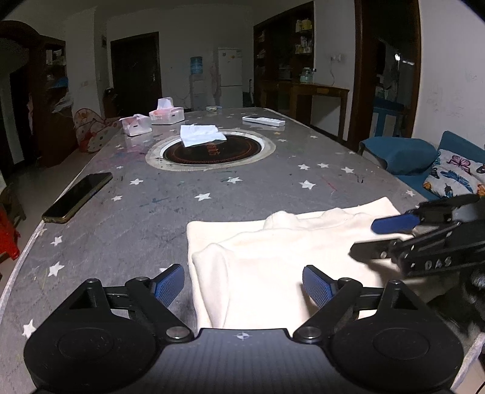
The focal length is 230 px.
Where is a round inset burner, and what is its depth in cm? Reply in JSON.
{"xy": [236, 148], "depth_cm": 52.2}
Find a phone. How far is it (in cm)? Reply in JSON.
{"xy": [63, 209], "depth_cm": 29.1}
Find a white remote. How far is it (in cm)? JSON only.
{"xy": [265, 121], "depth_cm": 71.4}
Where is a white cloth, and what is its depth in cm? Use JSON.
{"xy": [245, 267], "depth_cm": 17.9}
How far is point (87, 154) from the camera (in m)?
2.750
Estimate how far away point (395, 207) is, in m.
0.304
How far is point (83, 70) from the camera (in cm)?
256.9
